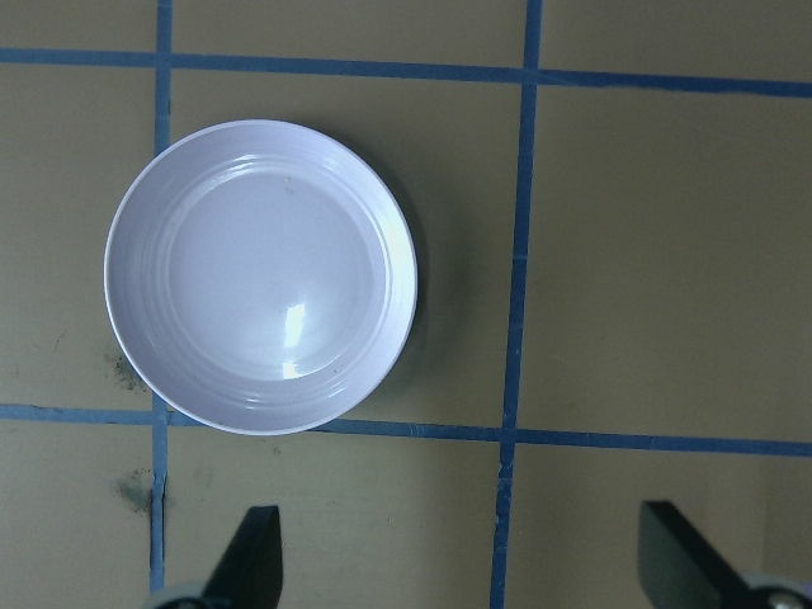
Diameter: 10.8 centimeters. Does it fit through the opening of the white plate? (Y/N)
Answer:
Y
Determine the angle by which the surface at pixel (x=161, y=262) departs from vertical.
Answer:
67 degrees
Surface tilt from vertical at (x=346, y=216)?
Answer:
83 degrees
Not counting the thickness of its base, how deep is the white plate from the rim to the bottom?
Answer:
2.3 centimeters
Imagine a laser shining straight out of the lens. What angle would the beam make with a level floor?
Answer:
85 degrees
